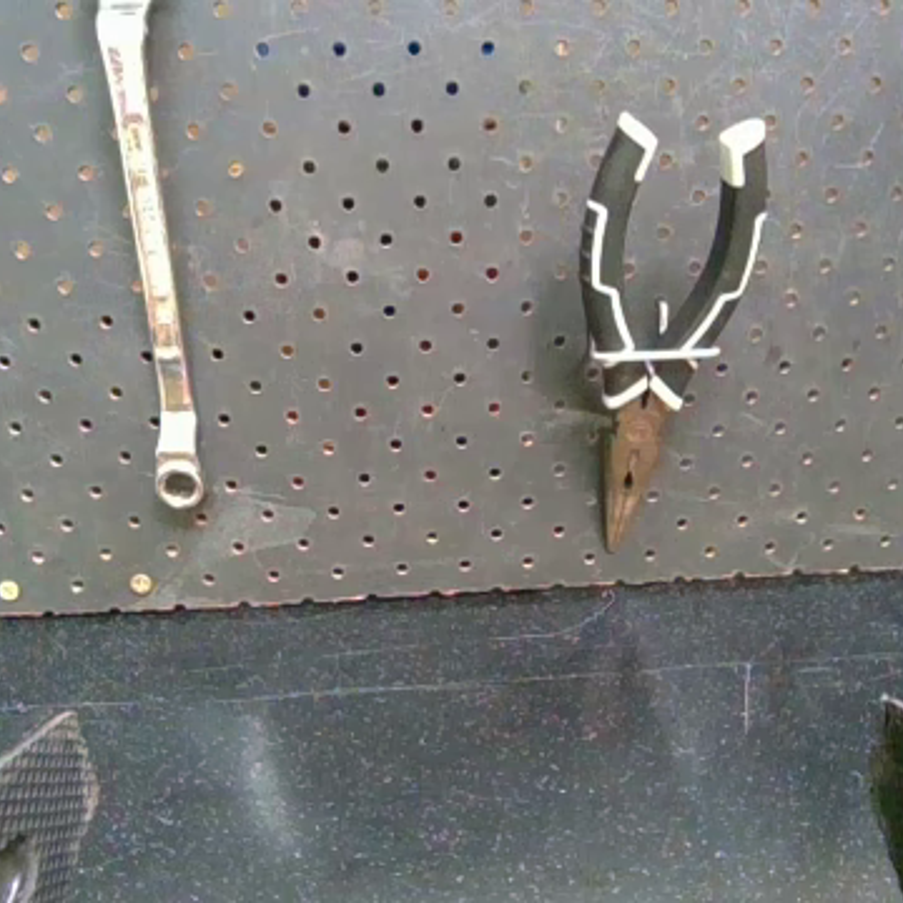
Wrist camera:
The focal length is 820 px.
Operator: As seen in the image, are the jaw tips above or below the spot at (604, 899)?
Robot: The jaw tips appear above the spot at (604, 899) in the image.
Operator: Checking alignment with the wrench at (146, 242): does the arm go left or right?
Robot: I'm going with left.
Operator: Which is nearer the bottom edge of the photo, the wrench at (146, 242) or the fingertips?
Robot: The fingertips are nearer the bottom of the photo than the wrench at (146, 242).
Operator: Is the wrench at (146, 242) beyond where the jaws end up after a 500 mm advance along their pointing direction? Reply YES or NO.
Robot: NO
